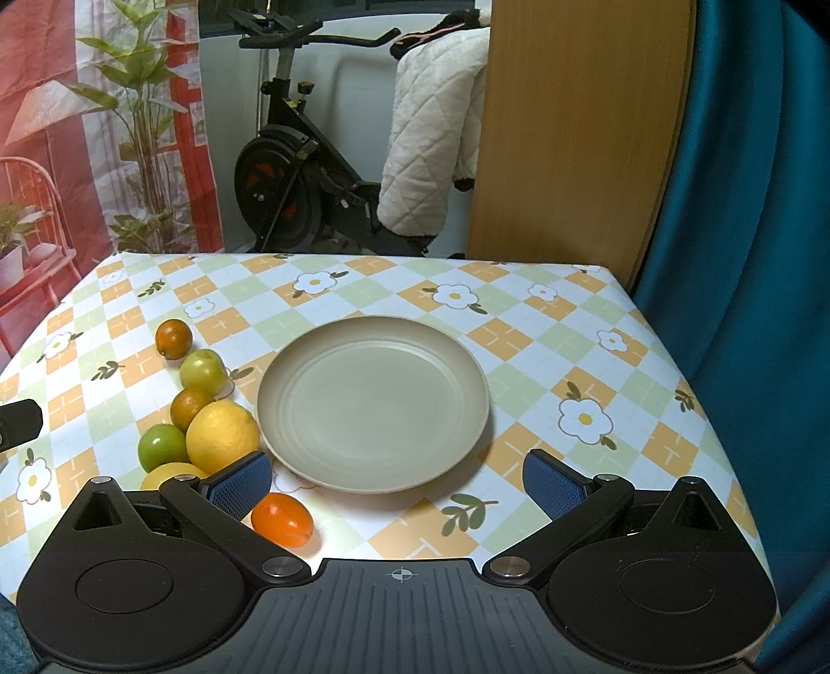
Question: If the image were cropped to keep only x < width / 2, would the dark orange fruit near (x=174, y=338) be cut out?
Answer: No.

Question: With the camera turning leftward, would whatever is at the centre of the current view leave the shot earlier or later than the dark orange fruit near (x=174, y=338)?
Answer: Earlier.

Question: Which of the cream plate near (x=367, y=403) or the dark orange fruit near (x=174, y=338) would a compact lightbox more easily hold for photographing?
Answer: The dark orange fruit.

